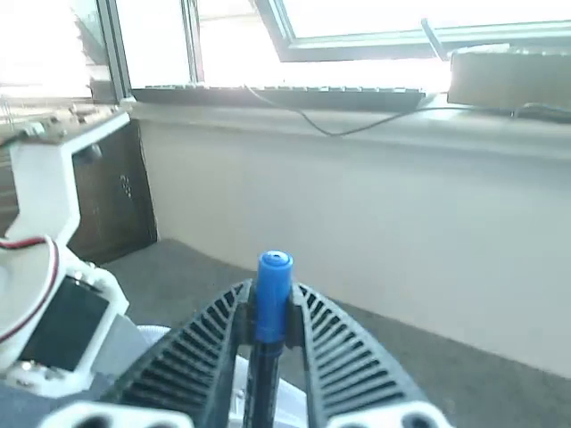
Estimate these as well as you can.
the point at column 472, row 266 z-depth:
44.7 centimetres
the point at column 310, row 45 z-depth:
92.8 centimetres
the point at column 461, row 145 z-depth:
38.3 centimetres
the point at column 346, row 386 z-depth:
8.3 centimetres
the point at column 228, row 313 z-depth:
11.0 centimetres
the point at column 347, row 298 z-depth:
57.5 centimetres
